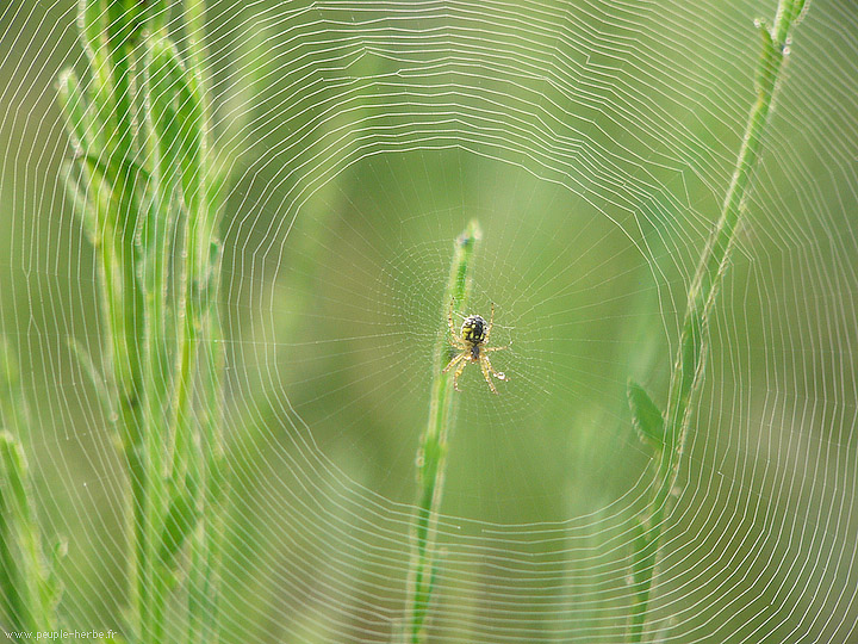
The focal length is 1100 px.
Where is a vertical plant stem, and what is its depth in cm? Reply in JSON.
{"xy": [439, 443], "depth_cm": 12.5}
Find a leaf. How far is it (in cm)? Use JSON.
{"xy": [178, 524], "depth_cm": 11.9}
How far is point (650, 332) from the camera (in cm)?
14.5
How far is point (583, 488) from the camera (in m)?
0.149
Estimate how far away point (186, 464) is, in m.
0.123
